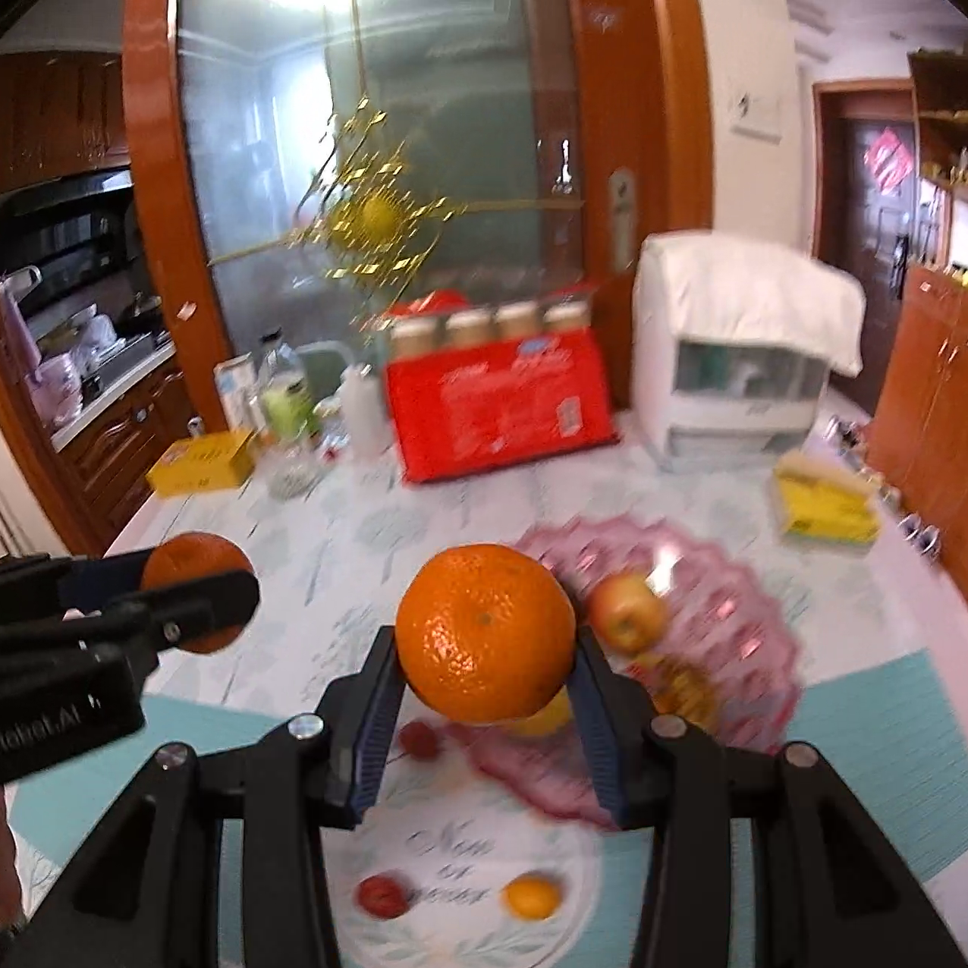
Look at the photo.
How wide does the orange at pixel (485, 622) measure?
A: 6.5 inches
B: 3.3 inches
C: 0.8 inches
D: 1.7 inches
D
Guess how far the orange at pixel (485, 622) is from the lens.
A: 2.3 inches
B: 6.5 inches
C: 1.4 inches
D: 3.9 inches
D
